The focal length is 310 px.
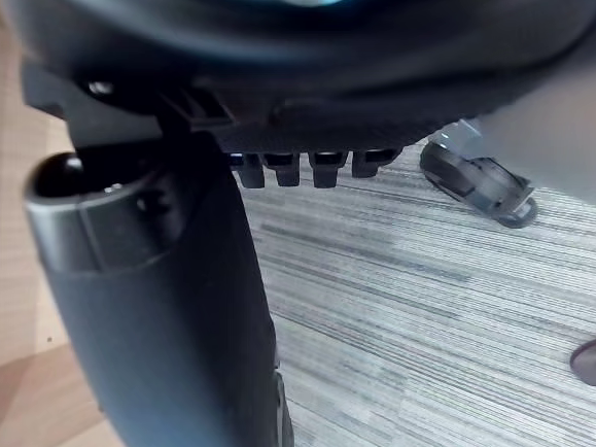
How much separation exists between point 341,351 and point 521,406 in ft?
1.053

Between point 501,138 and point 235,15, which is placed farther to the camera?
point 501,138

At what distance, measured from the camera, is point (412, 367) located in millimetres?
608

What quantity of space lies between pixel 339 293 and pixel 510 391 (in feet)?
1.102

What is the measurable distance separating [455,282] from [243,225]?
23.16 inches

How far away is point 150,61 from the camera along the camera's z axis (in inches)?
1.70

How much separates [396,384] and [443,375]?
91 mm

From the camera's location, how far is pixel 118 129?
48 mm

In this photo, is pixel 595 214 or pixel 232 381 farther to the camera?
pixel 595 214

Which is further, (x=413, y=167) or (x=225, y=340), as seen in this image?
(x=413, y=167)

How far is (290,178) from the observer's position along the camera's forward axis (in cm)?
12.5

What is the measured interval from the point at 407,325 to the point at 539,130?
57.8cm

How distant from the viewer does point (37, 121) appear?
74.6 cm

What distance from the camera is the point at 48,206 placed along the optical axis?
0.041 meters

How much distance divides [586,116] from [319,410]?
0.760 m

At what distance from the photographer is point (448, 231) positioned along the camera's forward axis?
1.875 feet

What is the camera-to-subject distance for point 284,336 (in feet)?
2.391

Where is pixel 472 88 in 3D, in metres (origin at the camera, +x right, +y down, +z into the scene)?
(0.030, -0.023, 0.053)

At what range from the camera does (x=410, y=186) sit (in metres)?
0.595

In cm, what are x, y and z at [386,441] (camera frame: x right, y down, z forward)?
(18.0, 44.3, 63.5)

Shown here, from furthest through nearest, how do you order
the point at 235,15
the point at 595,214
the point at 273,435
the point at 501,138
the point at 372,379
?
the point at 372,379
the point at 595,214
the point at 501,138
the point at 273,435
the point at 235,15

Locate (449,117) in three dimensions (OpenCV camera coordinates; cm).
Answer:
(3.0, -2.1, 6.3)

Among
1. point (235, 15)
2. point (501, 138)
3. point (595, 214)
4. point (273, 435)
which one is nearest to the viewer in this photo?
point (235, 15)
